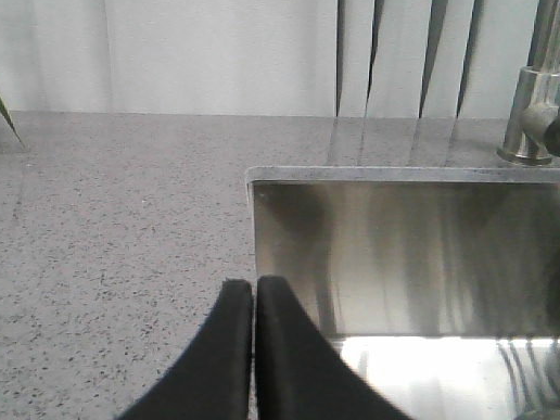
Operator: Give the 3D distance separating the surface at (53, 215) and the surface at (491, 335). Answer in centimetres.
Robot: ~48.1 centimetres
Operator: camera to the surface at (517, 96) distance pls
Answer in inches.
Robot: ~21.4 inches
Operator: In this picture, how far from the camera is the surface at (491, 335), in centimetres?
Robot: ~62.2 centimetres
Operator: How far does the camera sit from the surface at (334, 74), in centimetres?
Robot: ~65.2 centimetres
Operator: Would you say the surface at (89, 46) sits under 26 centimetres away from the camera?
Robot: no
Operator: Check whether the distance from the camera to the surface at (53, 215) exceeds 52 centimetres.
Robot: no
